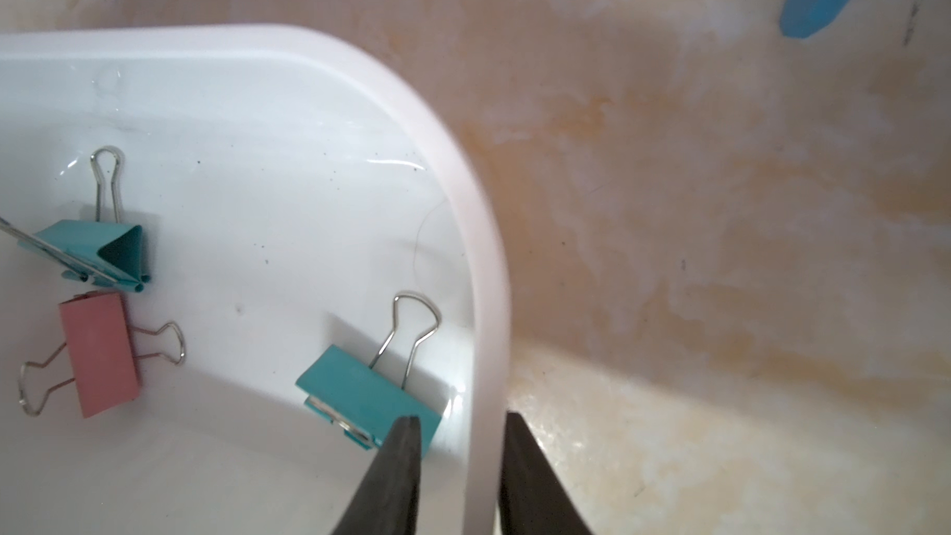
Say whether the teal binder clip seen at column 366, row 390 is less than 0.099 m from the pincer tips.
yes
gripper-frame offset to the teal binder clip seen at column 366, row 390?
0.034 m to the left / 0.022 m down / 0.037 m forward
